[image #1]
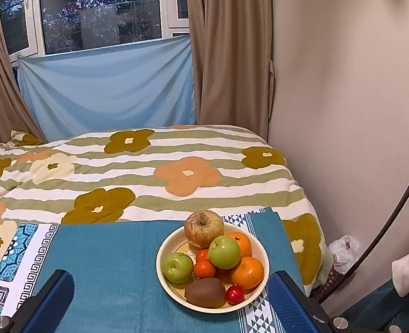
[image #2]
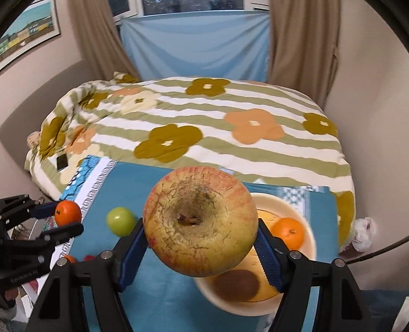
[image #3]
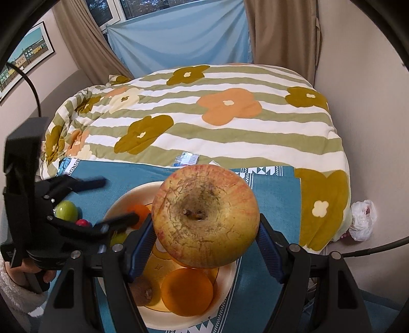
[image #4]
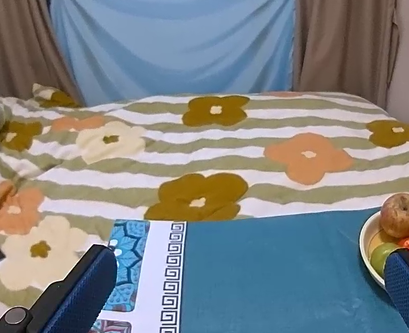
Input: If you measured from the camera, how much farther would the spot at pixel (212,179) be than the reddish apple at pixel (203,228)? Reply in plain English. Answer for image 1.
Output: The front-to-back separation from the reddish apple at pixel (203,228) back to the spot at pixel (212,179) is 58.6 cm.
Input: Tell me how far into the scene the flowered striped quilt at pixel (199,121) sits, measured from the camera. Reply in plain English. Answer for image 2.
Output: In camera coordinates, the flowered striped quilt at pixel (199,121) has a depth of 76.0 cm.
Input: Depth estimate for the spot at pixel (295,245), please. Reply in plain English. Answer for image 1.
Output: The spot at pixel (295,245) has a depth from the camera of 66.2 cm.
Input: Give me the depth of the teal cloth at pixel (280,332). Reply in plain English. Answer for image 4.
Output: From the lens, the teal cloth at pixel (280,332) is about 34.6 cm away.
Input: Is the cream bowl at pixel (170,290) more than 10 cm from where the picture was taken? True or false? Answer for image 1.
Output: True.
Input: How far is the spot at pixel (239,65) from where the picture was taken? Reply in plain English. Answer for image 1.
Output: The estimated depth of the spot at pixel (239,65) from the camera is 144.8 cm.
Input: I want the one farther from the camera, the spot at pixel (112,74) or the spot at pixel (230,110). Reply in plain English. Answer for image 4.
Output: Of the spot at pixel (112,74) and the spot at pixel (230,110), the camera is farther from the spot at pixel (112,74).
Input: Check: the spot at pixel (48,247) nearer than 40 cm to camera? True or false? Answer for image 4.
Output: False.
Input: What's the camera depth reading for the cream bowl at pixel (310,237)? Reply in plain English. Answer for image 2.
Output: The cream bowl at pixel (310,237) lies at roughly 21.3 cm from the camera.
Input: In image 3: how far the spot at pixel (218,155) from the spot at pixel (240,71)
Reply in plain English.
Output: The Euclidean distance from the spot at pixel (218,155) to the spot at pixel (240,71) measures 62.4 cm.
